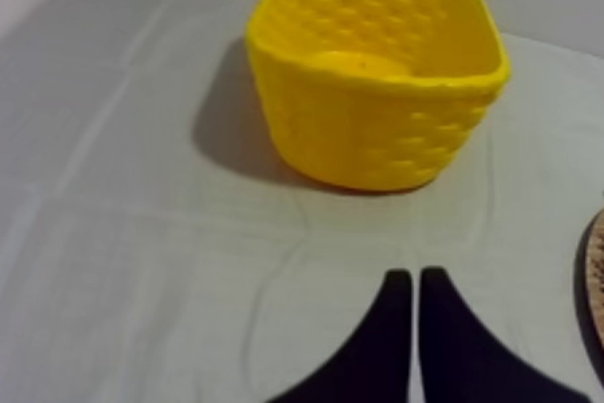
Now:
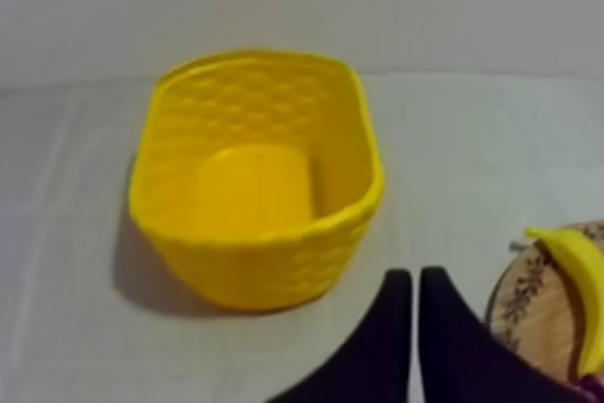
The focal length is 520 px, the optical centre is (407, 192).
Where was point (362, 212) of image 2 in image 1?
[489, 85]
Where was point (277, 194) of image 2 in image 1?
hidden
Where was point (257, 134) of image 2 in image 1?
[367, 43]
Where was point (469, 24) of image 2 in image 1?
[577, 0]
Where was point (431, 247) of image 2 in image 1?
[526, 179]
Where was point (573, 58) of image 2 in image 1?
out of view
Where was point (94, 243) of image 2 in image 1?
[176, 104]
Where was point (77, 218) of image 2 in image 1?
[161, 83]
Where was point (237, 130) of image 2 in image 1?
[348, 33]
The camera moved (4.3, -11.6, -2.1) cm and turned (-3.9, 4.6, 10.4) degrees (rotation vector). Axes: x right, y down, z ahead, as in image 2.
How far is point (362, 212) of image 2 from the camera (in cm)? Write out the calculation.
Same point in image 1: (489, 85)
Lens distortion: small
With the camera's turn undone = (489, 85) rotated by (3.9, -4.6, -10.4) degrees = (424, 39)
Parallax in y = 39 - 212 = -173 px
Pixels from centre = 39 - 192 = -153 px
Depth = (focal length * move down - pixels from centre * move ahead) / parallax = (520 * (-11.6) - (-153) * (-2.1)) / (-173) = (-6032 - 321.3) / (-173) = -6353.3 / (-173) = 36.7 cm
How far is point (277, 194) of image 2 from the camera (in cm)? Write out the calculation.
Same point in image 1: hidden, so can't triangulate
Depth by eye ≈ 50.4 cm
